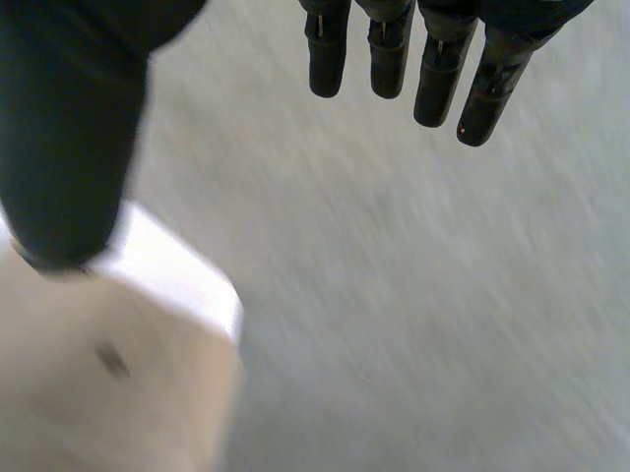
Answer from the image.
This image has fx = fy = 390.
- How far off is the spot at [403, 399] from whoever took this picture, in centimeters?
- It's about 80.7 centimeters away.
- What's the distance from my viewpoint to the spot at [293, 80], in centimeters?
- Approximately 53.1 centimeters.
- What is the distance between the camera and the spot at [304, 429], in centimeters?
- Roughly 82.4 centimeters from the viewpoint.
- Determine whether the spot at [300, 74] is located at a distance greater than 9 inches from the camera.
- yes
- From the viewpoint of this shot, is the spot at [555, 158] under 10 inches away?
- no
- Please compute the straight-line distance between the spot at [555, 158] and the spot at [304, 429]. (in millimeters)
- I'd say 703 millimeters.
